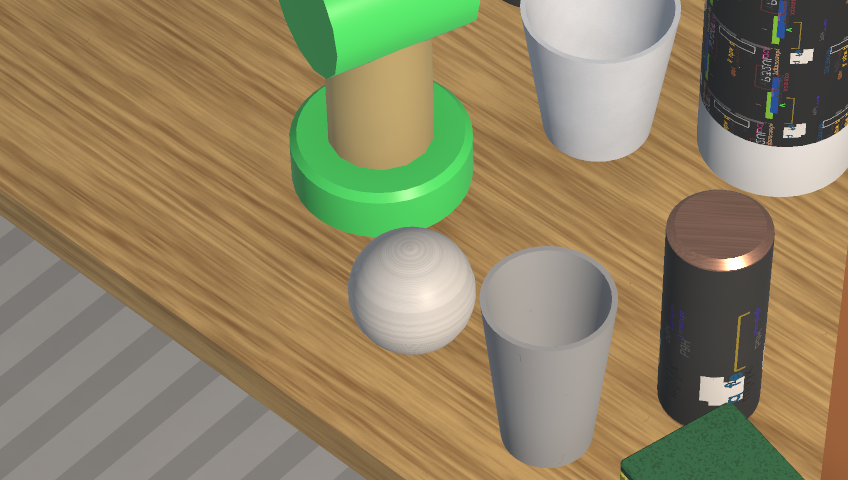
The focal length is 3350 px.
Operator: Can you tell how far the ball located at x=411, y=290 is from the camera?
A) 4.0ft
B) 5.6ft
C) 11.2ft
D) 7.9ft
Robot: B)
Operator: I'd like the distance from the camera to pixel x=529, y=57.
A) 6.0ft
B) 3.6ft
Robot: A)
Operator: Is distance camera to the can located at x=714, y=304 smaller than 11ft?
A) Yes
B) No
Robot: A)
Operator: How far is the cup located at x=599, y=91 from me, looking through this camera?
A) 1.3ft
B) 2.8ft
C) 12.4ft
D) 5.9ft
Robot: D)
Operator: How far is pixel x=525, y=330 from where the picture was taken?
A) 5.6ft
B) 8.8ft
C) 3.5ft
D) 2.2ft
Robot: A)
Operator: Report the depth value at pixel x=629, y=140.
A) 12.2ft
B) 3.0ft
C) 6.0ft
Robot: C)
